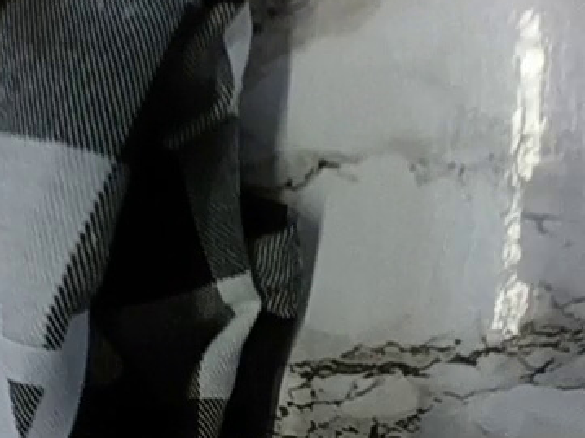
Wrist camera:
Along the viewing direction, how far away is the surface at column 385, row 0 (millimeters)?
Around 127 millimetres.
depth of the surface at column 421, row 74
(in millimeters)
Around 124 millimetres.
Tell me how far into the scene the surface at column 460, row 103 sits, measured from the camera. (in millimeters)
Around 120 millimetres.
Straight-line distance, the surface at column 421, row 74 to the surface at column 171, row 139 (millimeters)?
Around 58 millimetres.
What's the camera's distance to the surface at column 504, row 328 (millimeters)?
Around 116 millimetres.
For this image, determine the depth of the surface at column 541, row 13. (in millimeters)
Around 111 millimetres.
Guess how far the surface at column 171, row 139 is from the lens. (in millimeters)
Around 113 millimetres.
How far is the surface at column 504, row 328 away from the surface at column 385, row 0 (millimeters)?
Around 80 millimetres.
